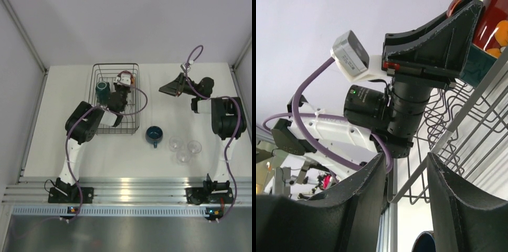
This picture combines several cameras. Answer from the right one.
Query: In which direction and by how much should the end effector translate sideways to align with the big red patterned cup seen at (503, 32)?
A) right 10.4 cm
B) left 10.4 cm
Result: A) right 10.4 cm
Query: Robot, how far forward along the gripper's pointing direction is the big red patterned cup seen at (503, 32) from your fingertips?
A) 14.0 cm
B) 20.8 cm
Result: A) 14.0 cm
